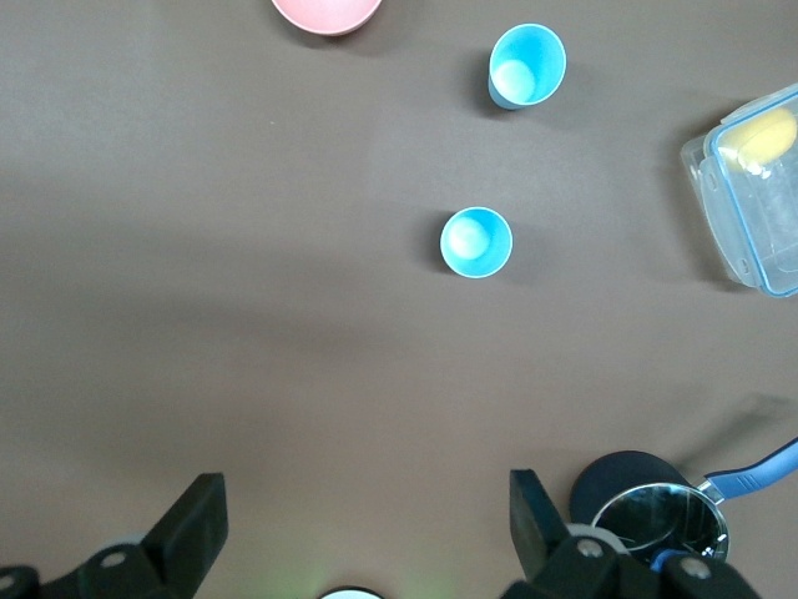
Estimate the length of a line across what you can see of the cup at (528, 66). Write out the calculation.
True size ~ 8.5 cm
Edge pixels: (489, 66), (565, 66)
Size in pixels = 565 - 489 = 76 px
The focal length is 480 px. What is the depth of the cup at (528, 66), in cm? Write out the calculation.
Distance from the camera = focal length * true size / size in pixels = 480 * 8.5 / 76 = 53.7 cm
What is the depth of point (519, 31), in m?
0.50
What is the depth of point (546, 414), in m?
0.64
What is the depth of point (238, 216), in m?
0.61
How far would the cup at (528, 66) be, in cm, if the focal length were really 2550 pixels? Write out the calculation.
Distance from the camera = focal length * true size / size in pixels = 2550 * 8.5 / 76 = 285.2 cm
